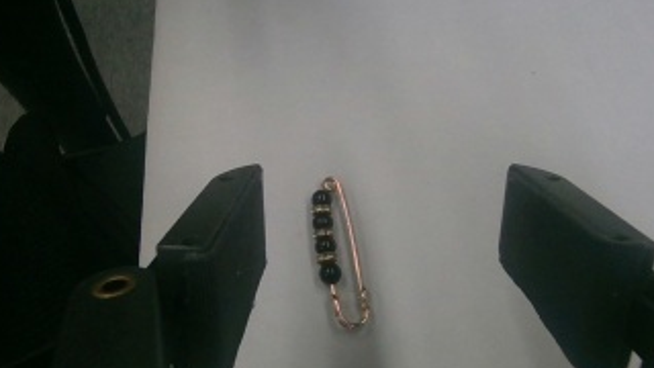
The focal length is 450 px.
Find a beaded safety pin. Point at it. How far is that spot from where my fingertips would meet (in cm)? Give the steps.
Where the fingertips would meet: pixel (371, 193), depth ≈ 11.2 cm
Beaded safety pin: pixel (323, 221), depth ≈ 16.4 cm
Ahead = object depth - fingertip depth = 16.4 - 11.2 = 5.2 cm
Right of the fingertips ≈ -1.3 cm
Down from the fingertips ≈ 1.4 cm
Straight-line distance = √(ahead² + right² + down²) = √(5.2² + (-1.3)² + 1.4²) = 5.5 cm
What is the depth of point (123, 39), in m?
1.10
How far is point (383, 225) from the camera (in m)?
0.17
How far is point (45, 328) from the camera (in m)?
0.18
